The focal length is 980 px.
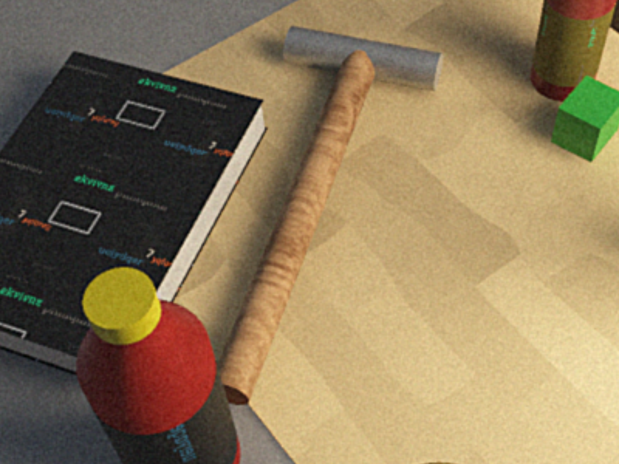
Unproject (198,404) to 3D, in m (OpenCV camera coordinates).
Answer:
(-0.051, 0.079, 0.447)

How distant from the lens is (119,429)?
1.460 feet

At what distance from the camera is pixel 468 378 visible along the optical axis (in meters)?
0.56

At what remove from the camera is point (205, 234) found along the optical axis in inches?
24.67

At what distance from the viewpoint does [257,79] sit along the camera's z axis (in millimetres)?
709

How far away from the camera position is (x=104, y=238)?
598mm

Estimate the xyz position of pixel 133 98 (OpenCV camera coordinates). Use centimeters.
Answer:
(-11.9, -9.0, 66.5)

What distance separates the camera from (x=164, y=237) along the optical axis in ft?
1.96

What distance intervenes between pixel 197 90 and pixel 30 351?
208 millimetres

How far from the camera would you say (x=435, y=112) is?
681 millimetres

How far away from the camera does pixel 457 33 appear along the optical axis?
725 mm

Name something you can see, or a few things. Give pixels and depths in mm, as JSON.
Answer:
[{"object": "block", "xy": [588, 118], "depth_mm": 625}, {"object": "bottle", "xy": [577, 8], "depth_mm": 612}, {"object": "book", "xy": [85, 206], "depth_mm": 613}]
